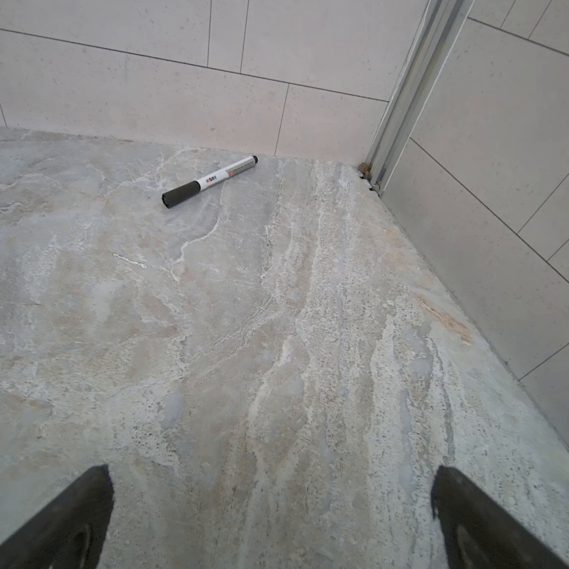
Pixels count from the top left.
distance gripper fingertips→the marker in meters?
roughly 0.299 m
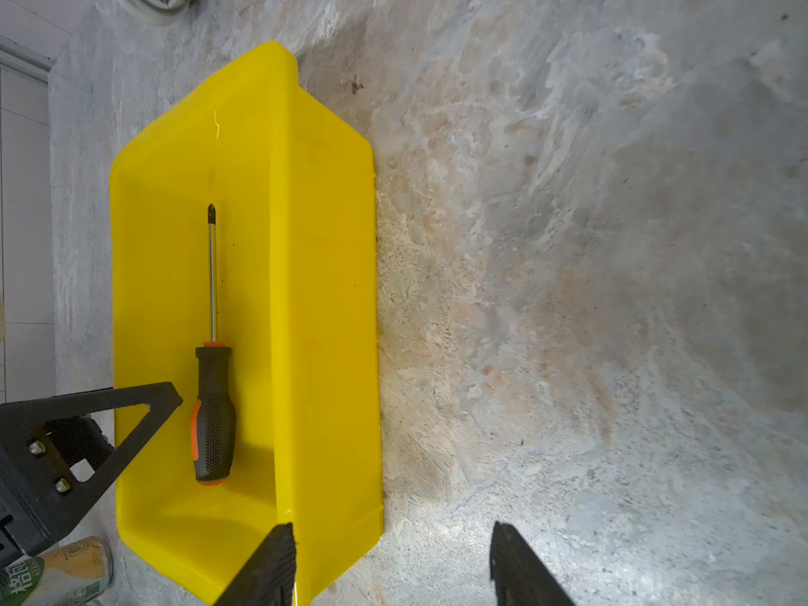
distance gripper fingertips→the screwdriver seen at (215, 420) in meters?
roughly 0.210 m
